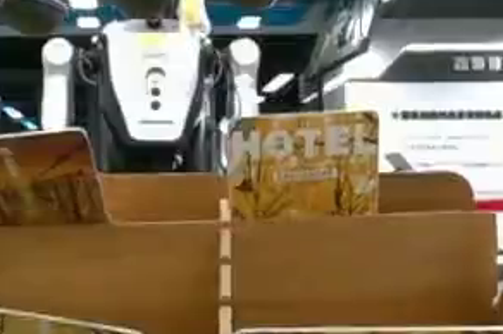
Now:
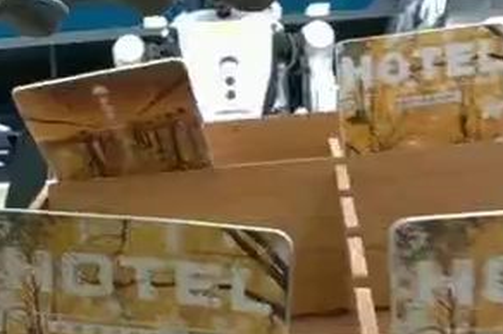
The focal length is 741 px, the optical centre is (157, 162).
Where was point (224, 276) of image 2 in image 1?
out of view
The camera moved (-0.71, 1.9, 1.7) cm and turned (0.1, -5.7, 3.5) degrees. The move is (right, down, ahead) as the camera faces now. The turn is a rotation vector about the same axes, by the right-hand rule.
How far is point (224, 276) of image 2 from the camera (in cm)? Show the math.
Match in image 1: out of view, so can't triangulate
Depth by eye ≈ 11.4 cm
